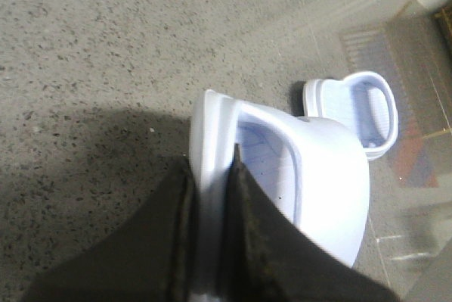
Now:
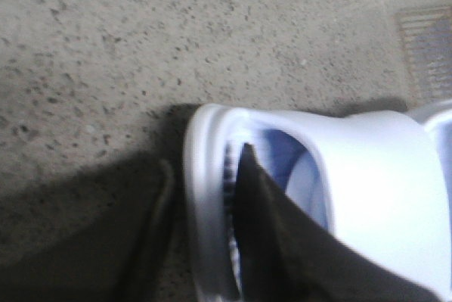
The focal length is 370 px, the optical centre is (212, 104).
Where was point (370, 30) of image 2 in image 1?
[306, 58]
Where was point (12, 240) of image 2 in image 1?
[128, 182]
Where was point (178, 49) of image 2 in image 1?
[188, 83]
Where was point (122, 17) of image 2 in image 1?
[158, 69]
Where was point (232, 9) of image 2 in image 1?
[214, 56]
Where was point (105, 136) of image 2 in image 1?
[159, 133]
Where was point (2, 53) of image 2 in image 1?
[111, 94]
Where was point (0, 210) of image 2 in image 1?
[122, 168]
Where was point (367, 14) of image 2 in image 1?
[302, 46]
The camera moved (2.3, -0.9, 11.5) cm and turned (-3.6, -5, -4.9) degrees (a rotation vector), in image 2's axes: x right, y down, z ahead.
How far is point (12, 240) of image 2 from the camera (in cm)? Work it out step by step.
In image 1: (128, 182)
Lens distortion: small
Corrected for the turn = (128, 182) rotated by (3.6, 5, 4.9) degrees = (157, 151)
Disparity in x = 157 - 12 = 145 px
Pixels from centre = 157 - 212 = -55 px
Depth = (focal length * move right - pixels from centre * move ahead) / disparity = (370 * 2.3 - (-55) * 11.5) / 145 = (851 - (-632.5)) / 145 = 1483.5 / 145 = 10.2 cm
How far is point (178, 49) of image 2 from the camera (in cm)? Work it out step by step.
In image 1: (188, 83)
Lens distortion: small
Corrected for the turn = (188, 83) rotated by (3.6, 5, 4.9) degrees = (223, 59)
Disparity in x = 223 - 178 = 45 px
Pixels from centre = 223 - 212 = 11 px
Depth = (focal length * move right - pixels from centre * move ahead) / disparity = (370 * 2.3 - 11 * 11.5) / 45 = (851 - 126.5) / 45 = 724.5 / 45 = 16.1 cm
